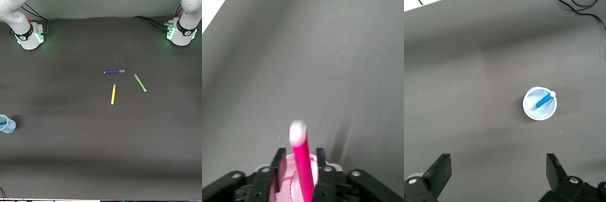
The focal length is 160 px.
Question: Measure the gap from the fingertips to the magenta-pink marker at (301, 168). Roughly is fine.
Answer: 4 cm

